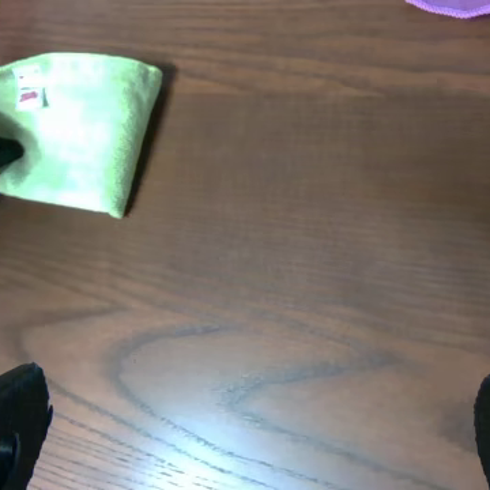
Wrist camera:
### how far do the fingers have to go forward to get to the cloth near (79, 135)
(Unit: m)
0.270 m.

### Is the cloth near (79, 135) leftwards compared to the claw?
Yes.

